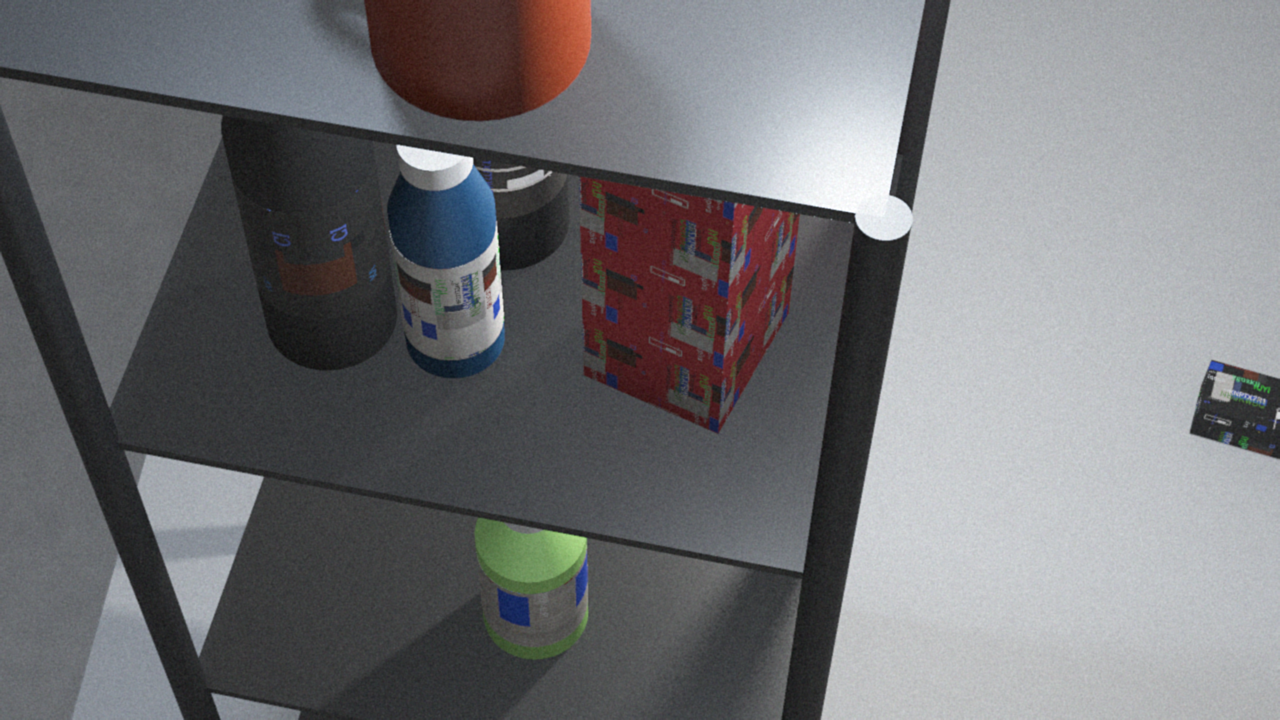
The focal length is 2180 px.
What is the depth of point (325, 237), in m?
0.904
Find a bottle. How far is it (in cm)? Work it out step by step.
Location: (531, 587)
Opposite edges: (480, 588), (587, 588)
Span in the image = 587 - 480 = 107 px
Physical span ~ 5.6 cm
Distance = focal length * physical span / span in the image = 2180 * 5.6 / 107 = 114.1 cm
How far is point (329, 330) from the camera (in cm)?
95.8
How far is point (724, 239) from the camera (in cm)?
84.9
